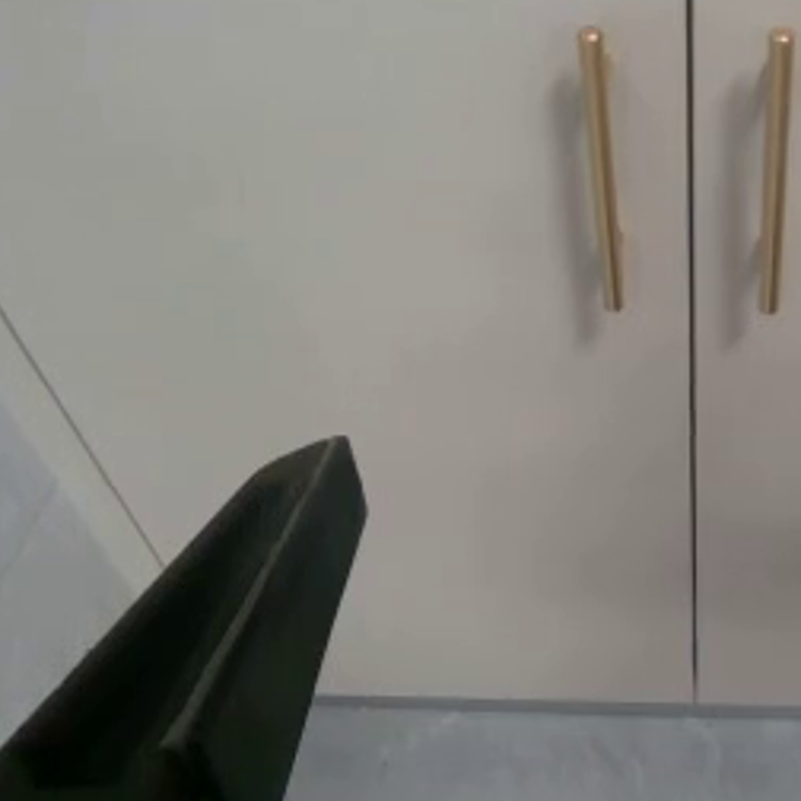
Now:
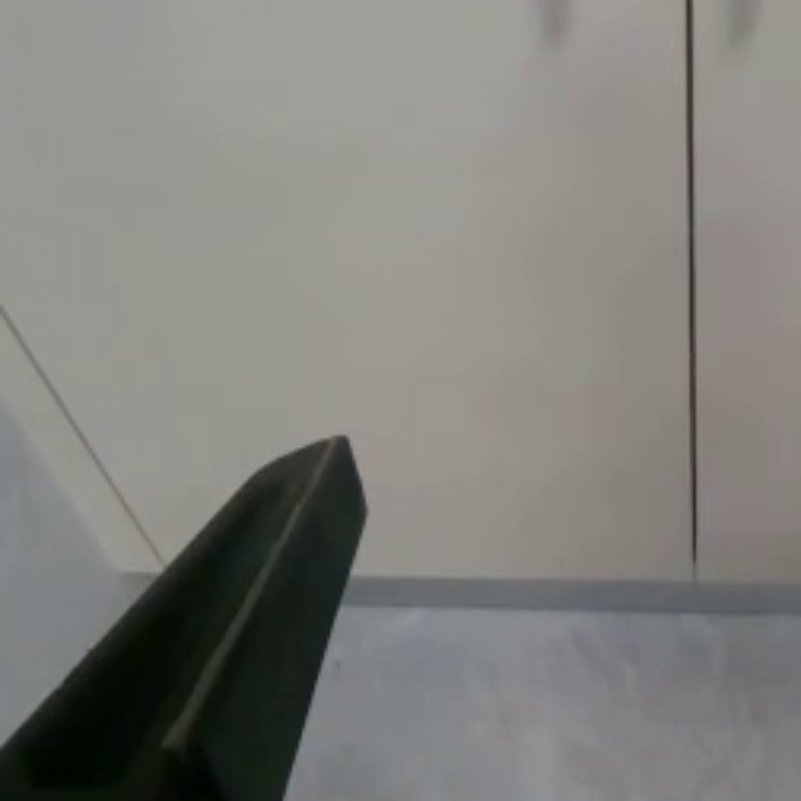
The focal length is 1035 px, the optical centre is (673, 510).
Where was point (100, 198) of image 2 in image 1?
[215, 441]
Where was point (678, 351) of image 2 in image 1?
[682, 543]
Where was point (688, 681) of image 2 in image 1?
[689, 779]
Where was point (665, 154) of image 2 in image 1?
[673, 416]
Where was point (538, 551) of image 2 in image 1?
[562, 681]
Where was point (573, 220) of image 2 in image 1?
[598, 458]
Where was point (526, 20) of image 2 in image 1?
[564, 334]
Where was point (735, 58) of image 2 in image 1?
[728, 358]
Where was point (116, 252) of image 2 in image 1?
[224, 475]
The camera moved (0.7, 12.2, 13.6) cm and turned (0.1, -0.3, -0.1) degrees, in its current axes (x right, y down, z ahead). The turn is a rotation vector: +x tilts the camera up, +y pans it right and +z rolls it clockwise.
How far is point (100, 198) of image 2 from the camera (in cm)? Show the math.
Same point in image 1: (215, 441)
Lens distortion: too large to triangulate
Estimated depth: about 55.0 cm
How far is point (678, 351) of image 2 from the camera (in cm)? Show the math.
Same point in image 1: (682, 543)
Lens distortion: small
Without the rotation = (682, 543) rotated by (-0.1, 0.3, 0.1) degrees = (687, 545)
Parallax in y = 545 - 351 = 194 px
Pixels from centre = 545 - 510 = 35 px
Depth = (focal length * move down - pixels from centre * move ahead) / parallax = (1035 * 12.2 - 35 * 13.6) / 194 = (12627 - 476) / 194 = 12151 / 194 = 62.6 cm
